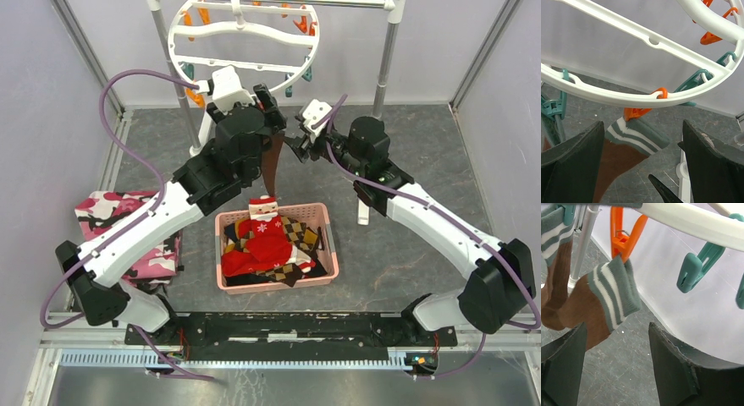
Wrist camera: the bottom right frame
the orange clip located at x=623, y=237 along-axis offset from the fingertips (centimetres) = 6.3
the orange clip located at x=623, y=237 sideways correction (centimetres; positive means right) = 0.5
